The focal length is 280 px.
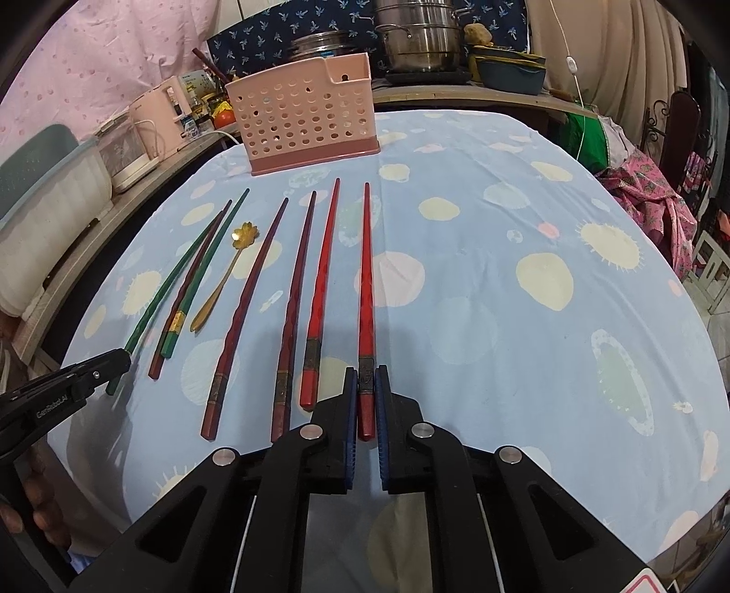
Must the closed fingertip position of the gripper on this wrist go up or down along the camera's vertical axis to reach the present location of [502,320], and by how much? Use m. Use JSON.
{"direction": "up", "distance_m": 0.029}

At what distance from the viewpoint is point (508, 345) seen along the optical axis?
5.41 inches

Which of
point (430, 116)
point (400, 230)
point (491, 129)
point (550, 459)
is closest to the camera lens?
point (550, 459)

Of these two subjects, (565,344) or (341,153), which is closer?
(565,344)

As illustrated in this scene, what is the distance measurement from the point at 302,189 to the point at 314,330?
0.194 meters

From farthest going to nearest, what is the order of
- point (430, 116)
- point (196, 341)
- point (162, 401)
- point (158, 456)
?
point (430, 116), point (196, 341), point (162, 401), point (158, 456)

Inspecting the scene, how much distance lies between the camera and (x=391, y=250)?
0.652ft

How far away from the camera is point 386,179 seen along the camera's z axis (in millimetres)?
271

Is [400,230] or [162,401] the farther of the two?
[400,230]

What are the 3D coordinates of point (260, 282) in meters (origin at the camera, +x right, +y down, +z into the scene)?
(-0.079, -0.018, 0.200)

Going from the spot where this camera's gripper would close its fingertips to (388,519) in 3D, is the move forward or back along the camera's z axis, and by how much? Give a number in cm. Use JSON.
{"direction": "back", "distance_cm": 3.6}

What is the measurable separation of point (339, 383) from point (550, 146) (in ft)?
1.485

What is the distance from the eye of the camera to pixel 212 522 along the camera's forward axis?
38 mm

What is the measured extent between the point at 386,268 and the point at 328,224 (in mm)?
75

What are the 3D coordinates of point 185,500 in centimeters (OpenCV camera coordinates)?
(-4.1, 4.4, 4.2)

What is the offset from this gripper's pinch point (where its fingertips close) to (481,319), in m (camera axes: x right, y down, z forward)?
(0.063, -0.030, 0.022)

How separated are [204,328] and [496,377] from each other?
19.1 cm

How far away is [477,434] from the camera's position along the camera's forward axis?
0.367ft

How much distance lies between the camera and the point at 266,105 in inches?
10.86

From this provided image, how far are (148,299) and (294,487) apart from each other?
264 millimetres

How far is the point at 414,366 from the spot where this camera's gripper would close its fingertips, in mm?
26

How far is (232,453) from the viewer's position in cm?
6.0

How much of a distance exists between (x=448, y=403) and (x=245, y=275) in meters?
0.175

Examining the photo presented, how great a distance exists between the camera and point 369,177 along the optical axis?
0.281m

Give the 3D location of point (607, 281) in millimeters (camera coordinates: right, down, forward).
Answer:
(174, -18, 149)

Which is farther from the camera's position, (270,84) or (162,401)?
(270,84)

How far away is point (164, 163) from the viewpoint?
52.8 cm
